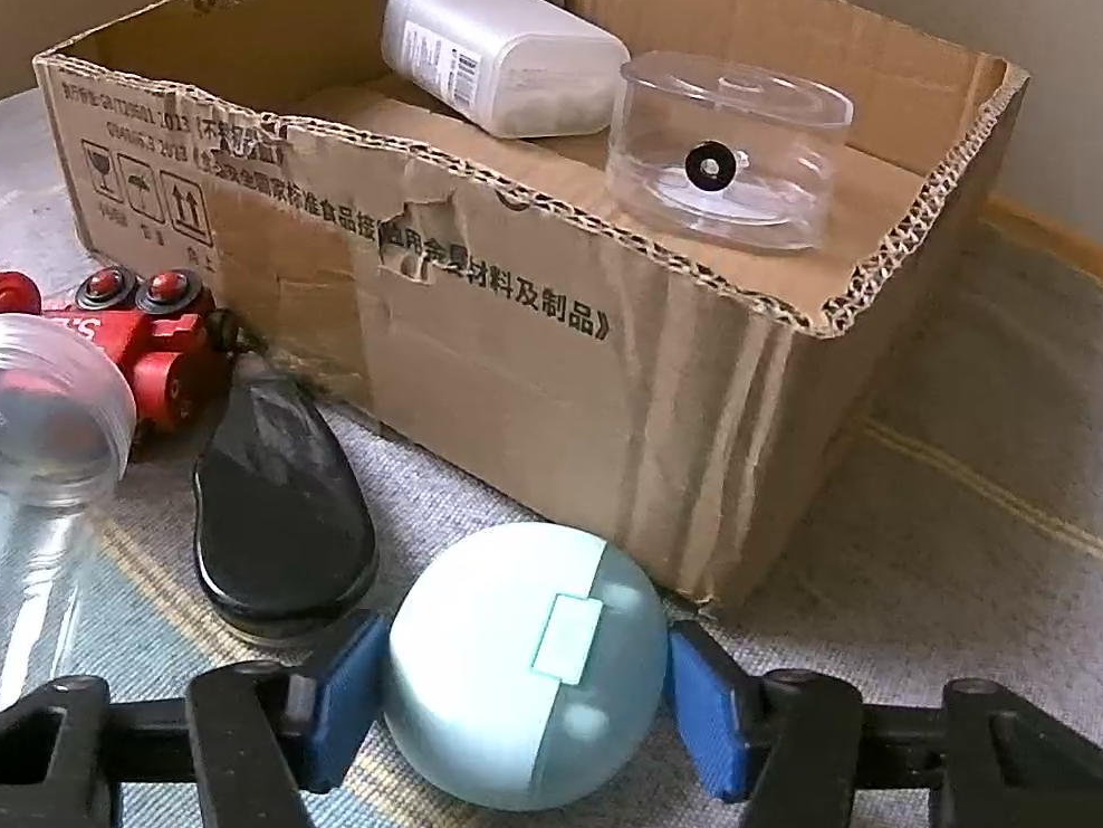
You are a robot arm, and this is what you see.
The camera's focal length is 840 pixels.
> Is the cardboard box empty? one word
No
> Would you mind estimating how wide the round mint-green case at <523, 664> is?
44 mm
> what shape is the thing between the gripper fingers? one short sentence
It's round, like a slightly flattened ball.
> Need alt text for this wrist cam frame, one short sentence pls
A gripper with blue pads around a round mint-green case, in front of an open cardboard box holding plastic containers.
